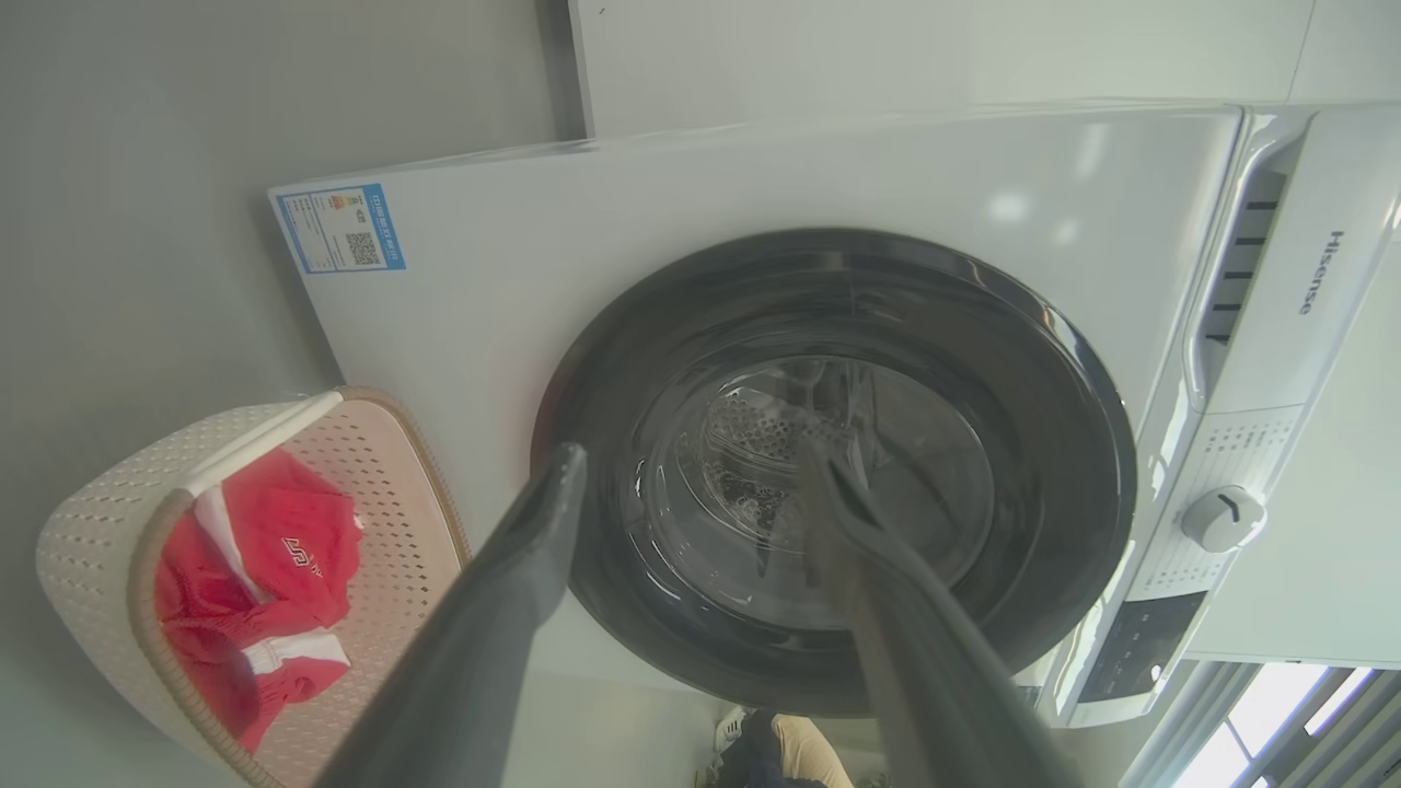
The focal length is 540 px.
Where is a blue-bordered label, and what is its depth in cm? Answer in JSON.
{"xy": [337, 220], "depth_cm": 44.1}
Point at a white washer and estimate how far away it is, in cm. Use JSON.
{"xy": [1121, 204], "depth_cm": 32.4}
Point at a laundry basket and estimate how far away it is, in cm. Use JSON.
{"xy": [347, 430], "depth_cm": 42.7}
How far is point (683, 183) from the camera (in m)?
0.371
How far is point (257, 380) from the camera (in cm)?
46.1
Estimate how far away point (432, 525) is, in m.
0.488
